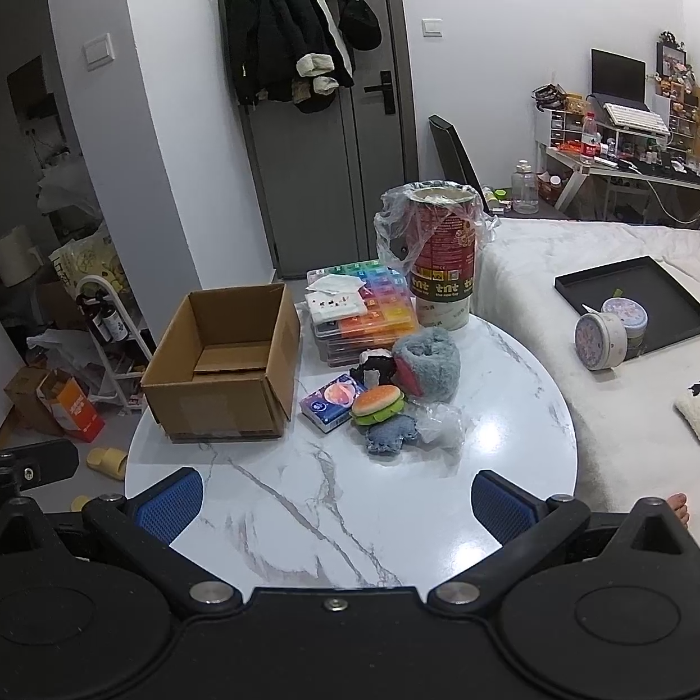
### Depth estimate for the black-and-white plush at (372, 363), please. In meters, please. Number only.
0.514

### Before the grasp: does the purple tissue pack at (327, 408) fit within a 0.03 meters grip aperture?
No

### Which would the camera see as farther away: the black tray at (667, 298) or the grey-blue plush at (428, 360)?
black tray

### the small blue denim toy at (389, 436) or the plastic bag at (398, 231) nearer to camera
small blue denim toy

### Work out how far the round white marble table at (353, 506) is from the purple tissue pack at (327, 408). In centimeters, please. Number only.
12.6

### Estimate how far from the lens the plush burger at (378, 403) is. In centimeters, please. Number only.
45.8

